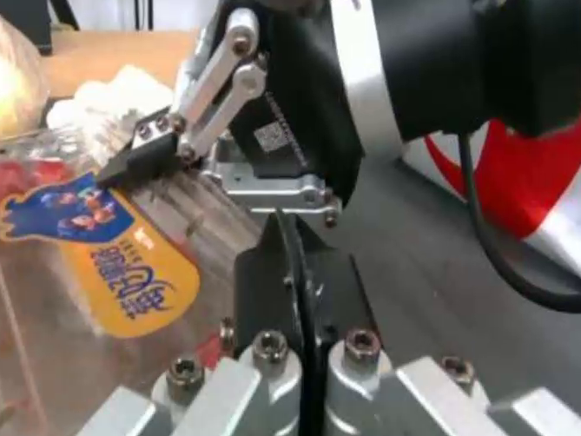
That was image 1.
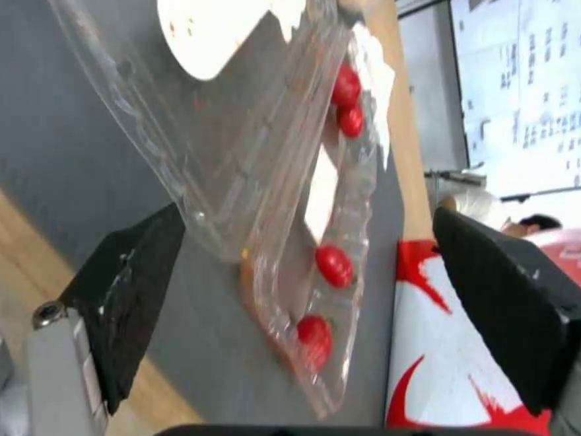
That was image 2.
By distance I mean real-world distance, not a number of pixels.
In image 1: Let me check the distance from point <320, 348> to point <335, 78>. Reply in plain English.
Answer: The vector from point <320, 348> to point <335, 78> has a length of 6.5cm.
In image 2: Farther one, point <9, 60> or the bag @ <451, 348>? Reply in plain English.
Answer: Comparing how far point <9, 60> and the bag @ <451, 348> are from the camera, the farther is the bag @ <451, 348>.
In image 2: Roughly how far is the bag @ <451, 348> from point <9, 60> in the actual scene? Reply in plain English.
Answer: The distance from the bag @ <451, 348> to point <9, 60> is 37.0cm.
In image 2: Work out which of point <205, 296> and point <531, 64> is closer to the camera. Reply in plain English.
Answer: Between point <205, 296> and point <531, 64>, the one more in the foreground is point <205, 296>.
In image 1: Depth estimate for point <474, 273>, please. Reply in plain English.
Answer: The distance from the camera to point <474, 273> comes out to 25.9cm.
